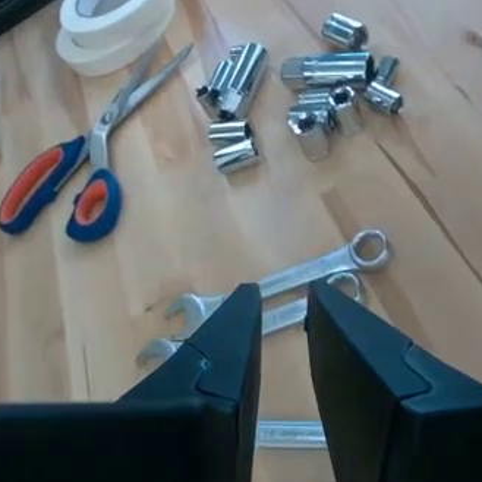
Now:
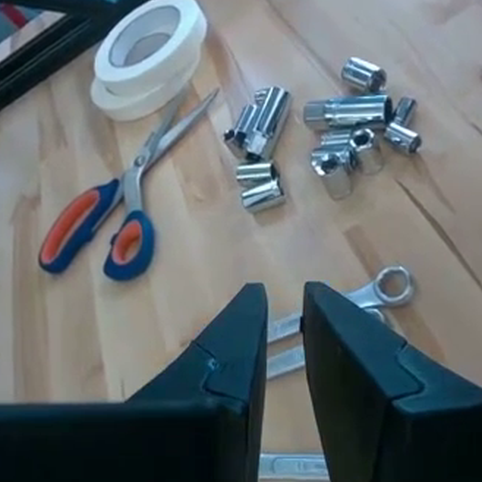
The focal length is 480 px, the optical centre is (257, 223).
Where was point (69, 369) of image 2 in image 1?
[28, 335]
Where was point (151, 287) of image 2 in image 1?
[116, 249]
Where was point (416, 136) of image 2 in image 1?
[398, 97]
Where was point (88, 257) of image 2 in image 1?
[50, 217]
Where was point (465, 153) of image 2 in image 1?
[447, 115]
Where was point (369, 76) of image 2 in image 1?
[351, 34]
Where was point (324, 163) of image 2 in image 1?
[301, 122]
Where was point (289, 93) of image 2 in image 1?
[266, 49]
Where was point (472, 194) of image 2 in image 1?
[453, 157]
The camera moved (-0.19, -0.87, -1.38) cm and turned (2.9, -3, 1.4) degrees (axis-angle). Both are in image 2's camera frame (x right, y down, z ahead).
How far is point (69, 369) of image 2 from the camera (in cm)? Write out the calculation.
Same point in image 1: (28, 335)
Lens distortion: small
With the camera's turn undone = (28, 335) rotated by (-2.9, 3, -1.4) degrees = (58, 363)
Parallax in x = 58 - 69 = -11 px
Pixels from centre = 58 - 257 = -199 px
Depth = (focal length * move right - pixels from centre * move ahead) / parallax = (480 * (-0.19) - (-199) * (-1.38)) / (-11) = (-91.2 - 274.62) / (-11) = -365.82 / (-11) = 33.3 cm
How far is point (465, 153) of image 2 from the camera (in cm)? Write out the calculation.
Same point in image 1: (447, 115)
Lens distortion: small
With the camera's turn undone = (447, 115) rotated by (-2.9, 3, -1.4) degrees = (472, 133)
Parallax in y = 133 - 153 = -20 px
Pixels from centre = 133 - 223 = -90 px
Depth = (focal length * move down - pixels from centre * move ahead) / parallax = (480 * (-0.87) - (-90) * (-1.38)) / (-20) = (-417.6 - 124.2) / (-20) = -541.8 / (-20) = 27.1 cm
